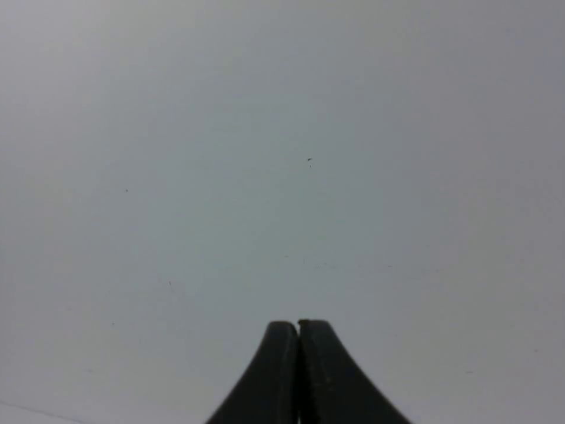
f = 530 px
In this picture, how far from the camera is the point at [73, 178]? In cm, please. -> approx. 62 centimeters
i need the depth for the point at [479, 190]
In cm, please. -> approx. 51 centimeters
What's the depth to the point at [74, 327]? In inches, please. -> approx. 27 inches
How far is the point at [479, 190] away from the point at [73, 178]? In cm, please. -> approx. 45 centimeters
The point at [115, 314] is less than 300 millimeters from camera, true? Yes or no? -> no
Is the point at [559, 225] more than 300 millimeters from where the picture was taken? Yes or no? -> yes
